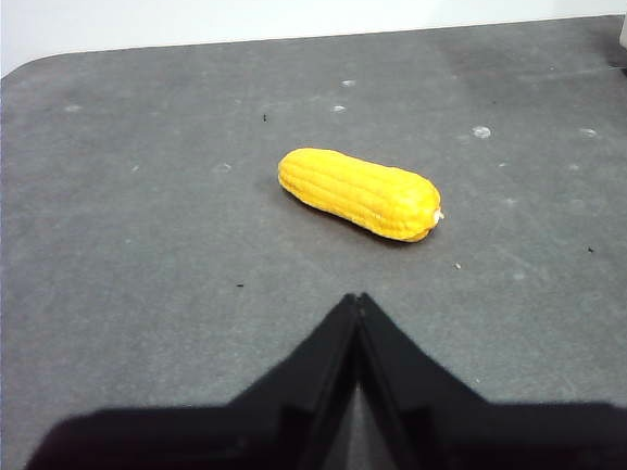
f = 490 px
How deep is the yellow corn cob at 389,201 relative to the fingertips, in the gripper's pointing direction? I'd say 17.9 centimetres.
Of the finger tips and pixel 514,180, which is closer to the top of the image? Pixel 514,180 is closer to the top edge than the finger tips.
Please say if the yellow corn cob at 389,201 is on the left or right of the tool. I'm going with right.
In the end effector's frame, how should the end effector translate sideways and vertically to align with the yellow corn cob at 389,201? It's 2.0 centimetres to the right and 2.9 centimetres down.
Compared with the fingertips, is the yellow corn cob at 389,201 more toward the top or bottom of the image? The yellow corn cob at 389,201 is closer to the top edge than the fingertips.
